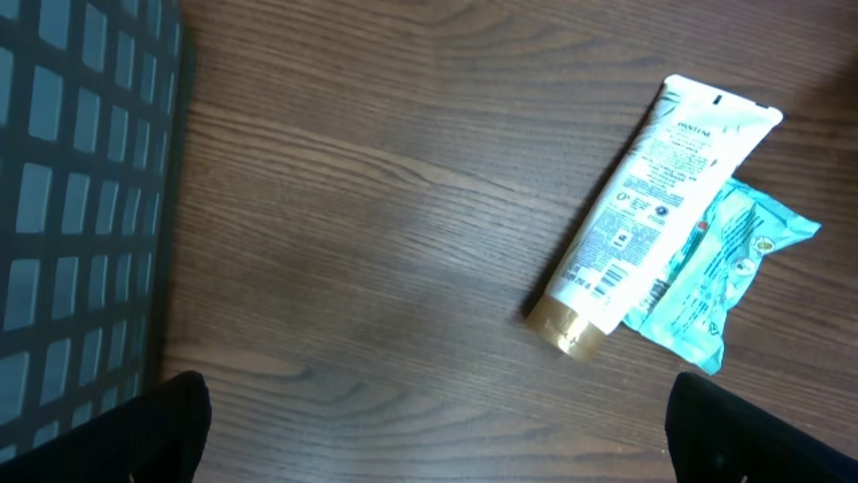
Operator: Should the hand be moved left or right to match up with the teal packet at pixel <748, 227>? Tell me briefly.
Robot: To reach the teal packet at pixel <748, 227>, the hand has to go right.
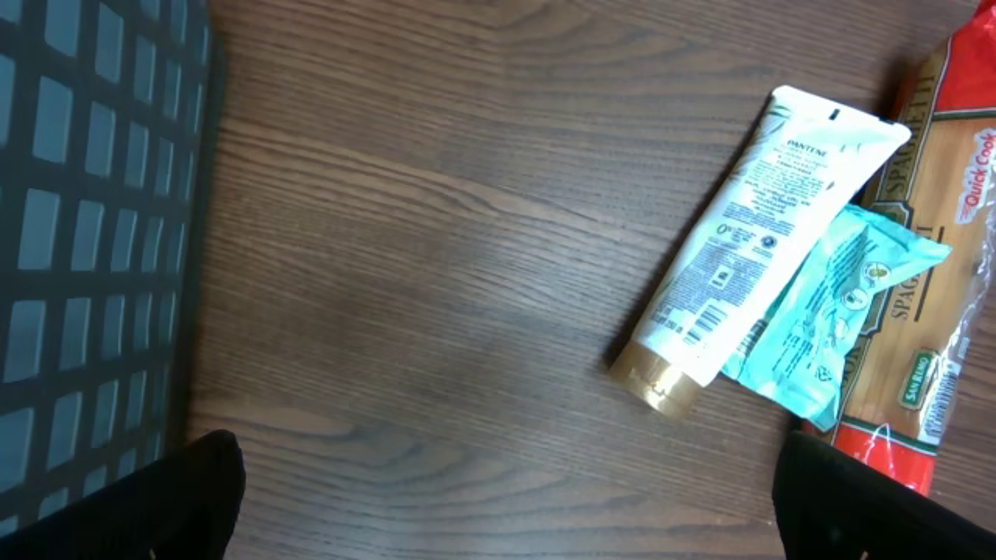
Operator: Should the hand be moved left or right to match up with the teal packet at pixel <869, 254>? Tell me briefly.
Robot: To reach the teal packet at pixel <869, 254>, the hand has to go right.
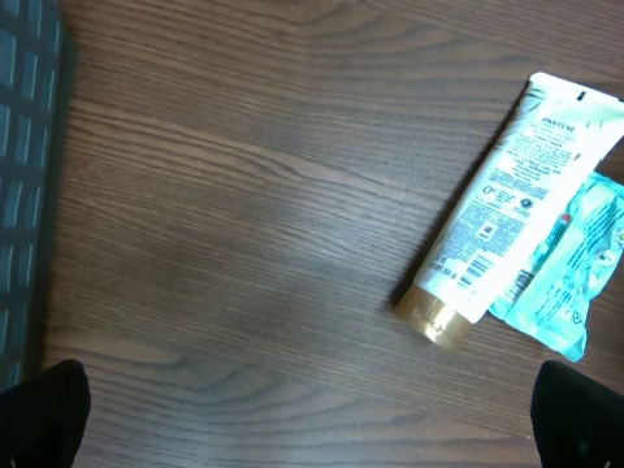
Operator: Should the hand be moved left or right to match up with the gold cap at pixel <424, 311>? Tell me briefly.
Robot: To reach the gold cap at pixel <424, 311>, the hand has to go right.
